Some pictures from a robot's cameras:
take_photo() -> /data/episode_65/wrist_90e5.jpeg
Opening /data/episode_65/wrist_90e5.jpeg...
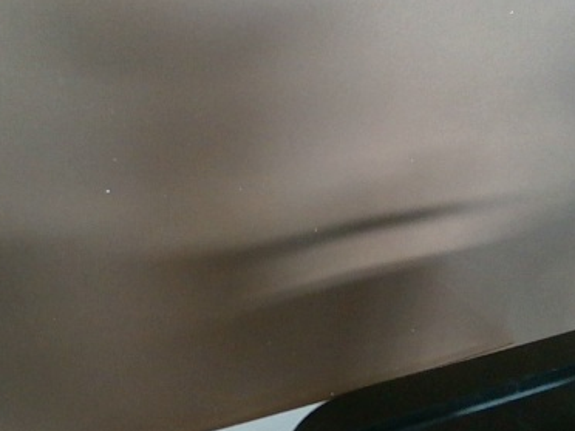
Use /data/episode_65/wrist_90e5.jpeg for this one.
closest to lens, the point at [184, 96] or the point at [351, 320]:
the point at [184, 96]
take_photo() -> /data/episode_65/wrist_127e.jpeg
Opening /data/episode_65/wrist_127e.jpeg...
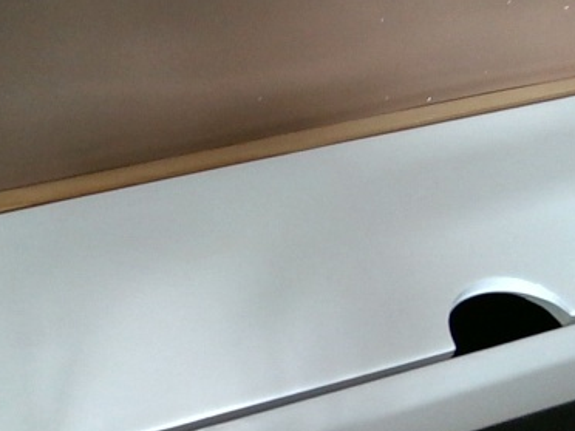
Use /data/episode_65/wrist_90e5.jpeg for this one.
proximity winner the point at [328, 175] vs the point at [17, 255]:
the point at [17, 255]
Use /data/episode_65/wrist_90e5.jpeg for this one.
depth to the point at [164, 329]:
287 millimeters
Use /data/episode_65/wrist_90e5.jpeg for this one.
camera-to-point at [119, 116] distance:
234 millimeters
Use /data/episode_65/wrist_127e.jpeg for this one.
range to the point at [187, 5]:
194 millimeters
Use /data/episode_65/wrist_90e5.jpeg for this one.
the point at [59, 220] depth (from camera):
240 millimeters
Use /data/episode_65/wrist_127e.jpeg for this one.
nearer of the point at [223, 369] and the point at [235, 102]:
the point at [223, 369]
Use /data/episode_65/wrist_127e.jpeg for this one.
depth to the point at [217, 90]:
221 millimeters
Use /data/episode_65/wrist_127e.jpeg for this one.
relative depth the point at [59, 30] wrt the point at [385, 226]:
-31 millimeters
